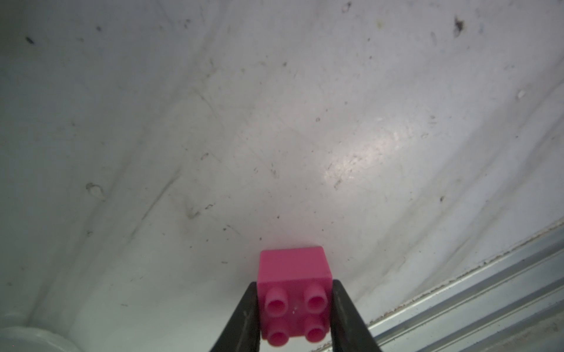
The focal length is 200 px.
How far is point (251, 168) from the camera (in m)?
0.083
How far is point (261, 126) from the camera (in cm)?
7.8
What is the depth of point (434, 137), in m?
0.087
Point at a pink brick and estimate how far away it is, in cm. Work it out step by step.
Position in the image: (294, 282)
Opposite edges: (258, 299), (331, 293)
Apparent size = √((331 − 258)² + (299 − 293)²) = 73 px
Physical size ≈ 3.0 cm
Distance from the camera = focal length × physical size / apparent size = 200 × 3.0 / 73 = 8.2 cm
